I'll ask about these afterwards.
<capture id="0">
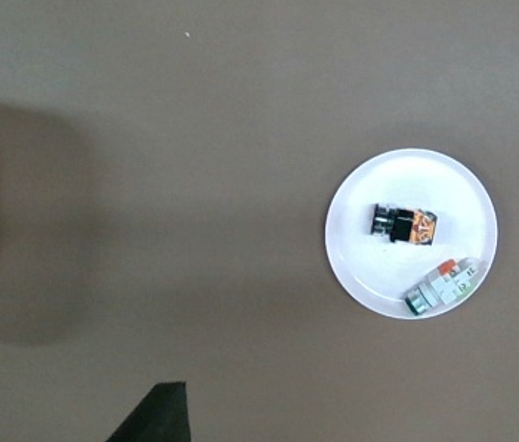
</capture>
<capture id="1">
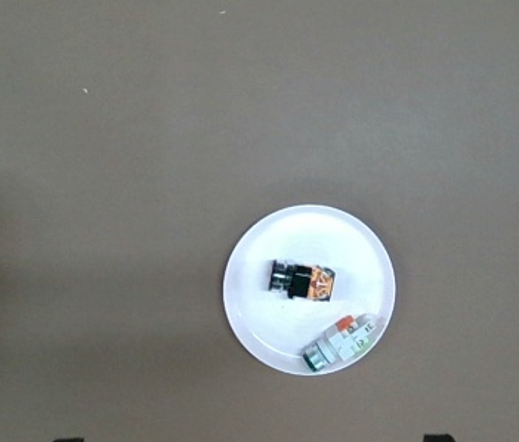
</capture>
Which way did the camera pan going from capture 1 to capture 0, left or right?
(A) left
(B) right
A
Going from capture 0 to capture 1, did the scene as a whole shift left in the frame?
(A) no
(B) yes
B
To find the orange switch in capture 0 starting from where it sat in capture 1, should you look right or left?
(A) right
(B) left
A
